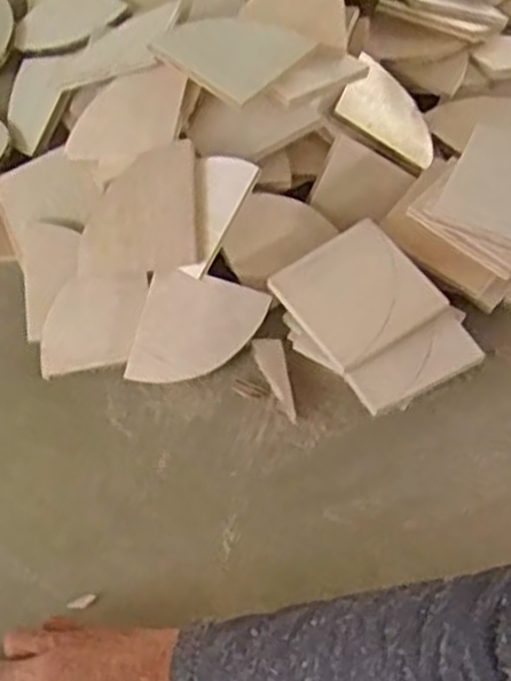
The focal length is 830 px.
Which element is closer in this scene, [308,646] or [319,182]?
[308,646]

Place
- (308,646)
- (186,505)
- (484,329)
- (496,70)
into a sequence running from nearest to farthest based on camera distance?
(308,646) → (186,505) → (484,329) → (496,70)

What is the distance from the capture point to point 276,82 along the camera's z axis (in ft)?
2.322

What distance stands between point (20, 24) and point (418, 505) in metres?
0.610

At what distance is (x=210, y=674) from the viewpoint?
448 millimetres

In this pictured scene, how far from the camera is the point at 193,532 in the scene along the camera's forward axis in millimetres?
601

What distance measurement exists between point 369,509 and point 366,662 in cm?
22.6

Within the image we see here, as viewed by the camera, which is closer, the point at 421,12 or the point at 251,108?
the point at 251,108

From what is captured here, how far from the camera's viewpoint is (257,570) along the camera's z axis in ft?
1.930

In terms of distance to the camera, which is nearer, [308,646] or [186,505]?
[308,646]

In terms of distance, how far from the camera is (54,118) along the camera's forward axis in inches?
30.14

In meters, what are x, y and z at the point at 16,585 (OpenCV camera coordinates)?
(-0.173, 0.176, 0.572)

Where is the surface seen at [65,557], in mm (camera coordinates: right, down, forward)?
(-139, 159, 584)

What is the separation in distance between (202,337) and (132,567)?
0.635 feet

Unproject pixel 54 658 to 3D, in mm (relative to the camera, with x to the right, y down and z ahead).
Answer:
(-126, 200, 493)

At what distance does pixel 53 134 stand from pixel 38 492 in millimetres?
342

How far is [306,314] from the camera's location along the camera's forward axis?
642mm

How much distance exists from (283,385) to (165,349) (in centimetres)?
9.9

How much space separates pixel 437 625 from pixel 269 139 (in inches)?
17.84

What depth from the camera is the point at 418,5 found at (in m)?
0.853

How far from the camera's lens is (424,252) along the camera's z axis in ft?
2.285

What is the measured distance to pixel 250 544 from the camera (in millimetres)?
600

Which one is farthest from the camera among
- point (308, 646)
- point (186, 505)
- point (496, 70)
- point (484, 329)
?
point (496, 70)
